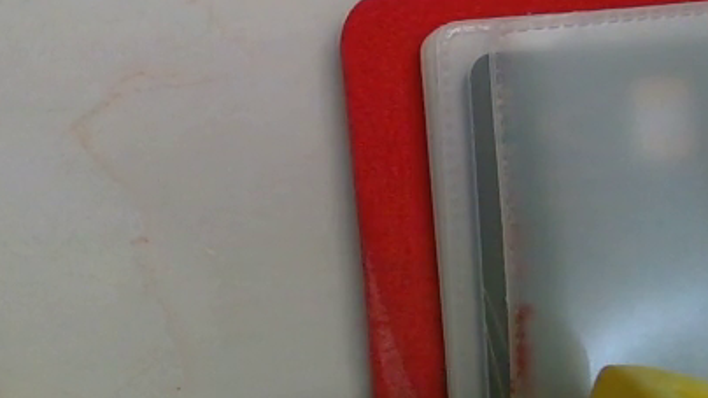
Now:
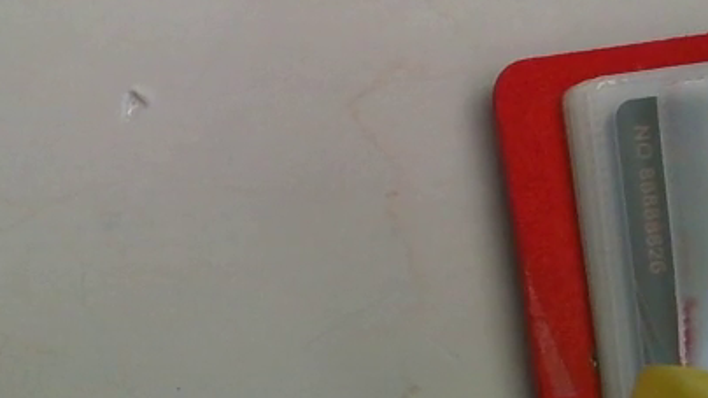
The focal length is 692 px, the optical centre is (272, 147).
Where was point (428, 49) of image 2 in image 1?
[176, 48]
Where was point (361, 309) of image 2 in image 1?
[110, 392]
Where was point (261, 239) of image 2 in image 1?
out of view
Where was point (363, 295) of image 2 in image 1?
[111, 374]
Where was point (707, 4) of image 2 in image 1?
out of view
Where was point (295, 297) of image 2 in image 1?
[21, 383]
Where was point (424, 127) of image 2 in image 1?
[178, 149]
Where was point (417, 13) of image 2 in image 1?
[160, 0]
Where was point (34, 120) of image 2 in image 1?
out of view
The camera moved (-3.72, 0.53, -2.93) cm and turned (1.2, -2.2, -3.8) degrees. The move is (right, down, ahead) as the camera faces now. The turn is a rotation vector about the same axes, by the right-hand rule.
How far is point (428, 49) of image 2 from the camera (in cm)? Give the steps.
Same point in image 1: (176, 48)
Lens distortion: small
Without the rotation = (176, 48) rotated by (-1.2, 2.2, 3.8) degrees = (209, 58)
Parallax in x = 209 − 428 = -219 px
Pixels from centre = 209 − 272 = -63 px
Depth = (focal length × move right − pixels from centre × move ahead) / parallax = (692 × (-3.72) − (-63) × (-2.93)) / (-219) = (-2574.24 − 184.59) / (-219) = -2758.83 / (-219) = 12.6 cm
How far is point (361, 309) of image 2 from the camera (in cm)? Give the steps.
Same point in image 1: (110, 392)
Lens distortion: small
Without the rotation = (110, 392) rotated by (-1.2, 2.2, 3.8) degrees = (120, 396)
Parallax in x = 120 − 361 = -241 px
Pixels from centre = 120 − 272 = -152 px
Depth = (focal length × move right − pixels from centre × move ahead) / parallax = (692 × (-3.72) − (-152) × (-2.93)) / (-241) = (-2574.24 − 445.36) / (-241) = -3019.6 / (-241) = 12.5 cm
